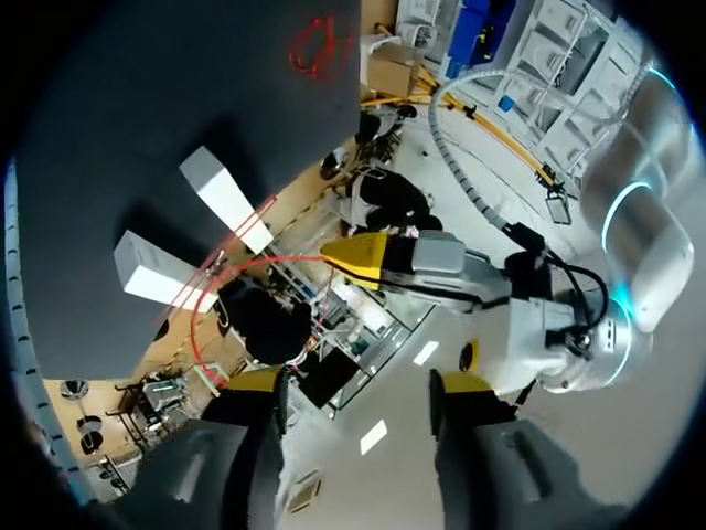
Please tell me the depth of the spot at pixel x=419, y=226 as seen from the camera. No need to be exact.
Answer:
6 ft
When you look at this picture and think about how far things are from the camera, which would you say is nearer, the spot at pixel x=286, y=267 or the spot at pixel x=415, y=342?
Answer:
The spot at pixel x=286, y=267
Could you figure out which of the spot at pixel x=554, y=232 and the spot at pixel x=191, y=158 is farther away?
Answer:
The spot at pixel x=554, y=232
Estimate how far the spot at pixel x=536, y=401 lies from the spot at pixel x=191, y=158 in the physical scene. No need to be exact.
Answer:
7 ft
